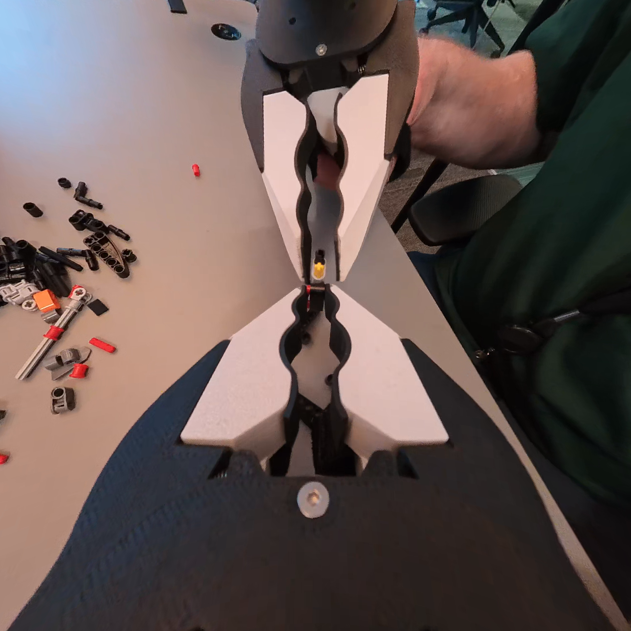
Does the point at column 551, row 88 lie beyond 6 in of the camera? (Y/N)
Y
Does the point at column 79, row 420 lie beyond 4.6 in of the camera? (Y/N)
Y
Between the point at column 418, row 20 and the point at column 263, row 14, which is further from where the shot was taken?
It's the point at column 418, row 20.
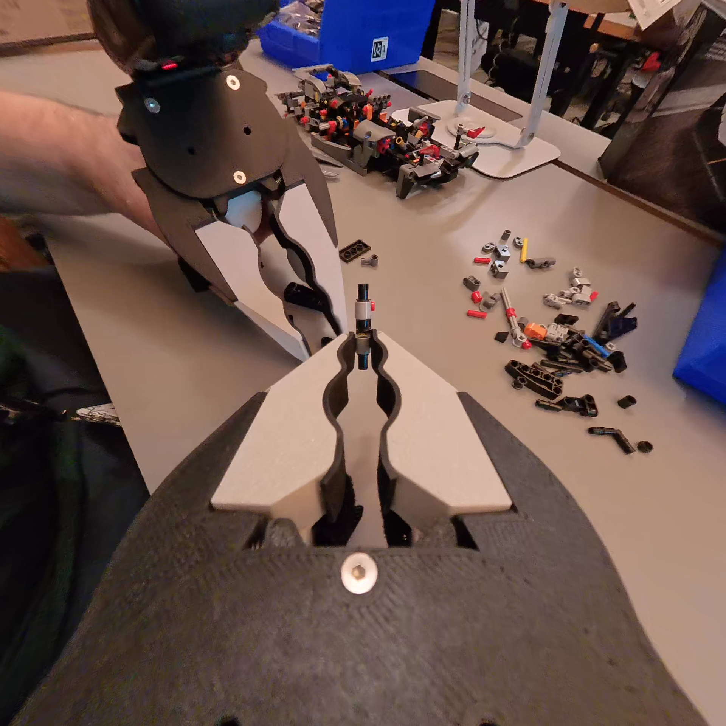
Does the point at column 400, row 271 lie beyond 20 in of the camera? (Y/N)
N
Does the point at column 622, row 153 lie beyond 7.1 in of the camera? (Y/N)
Y
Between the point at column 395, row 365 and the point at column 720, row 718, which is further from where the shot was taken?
It's the point at column 720, row 718.
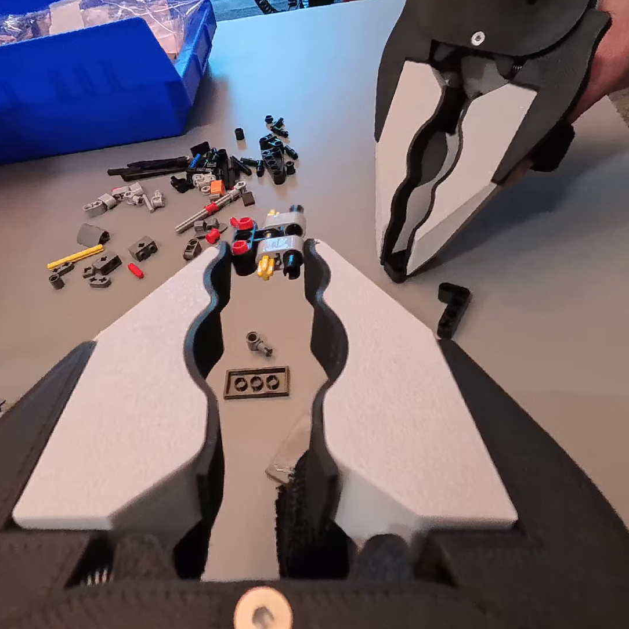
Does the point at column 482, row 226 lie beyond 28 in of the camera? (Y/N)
N
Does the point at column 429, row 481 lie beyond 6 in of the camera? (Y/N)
N
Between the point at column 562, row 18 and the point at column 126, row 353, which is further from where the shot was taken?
It's the point at column 562, row 18.
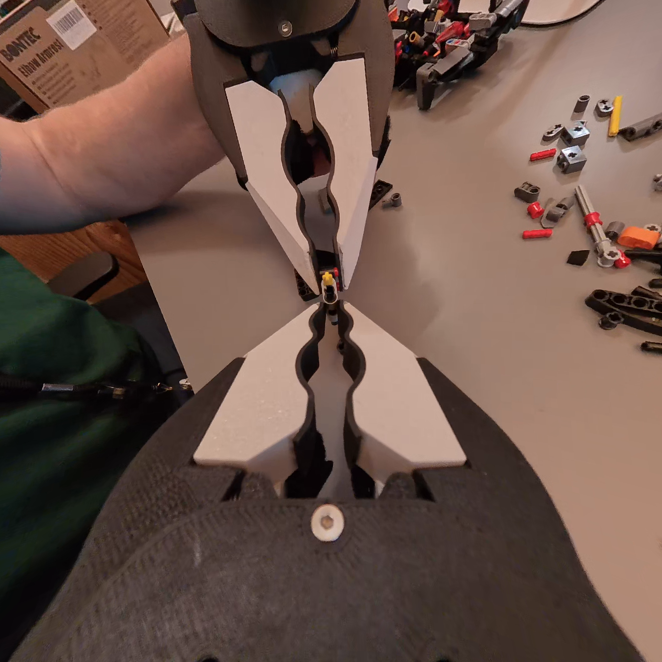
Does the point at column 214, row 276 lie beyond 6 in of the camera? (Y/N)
Y
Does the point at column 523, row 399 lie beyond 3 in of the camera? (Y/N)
Y
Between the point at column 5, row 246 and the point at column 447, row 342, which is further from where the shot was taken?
It's the point at column 5, row 246.
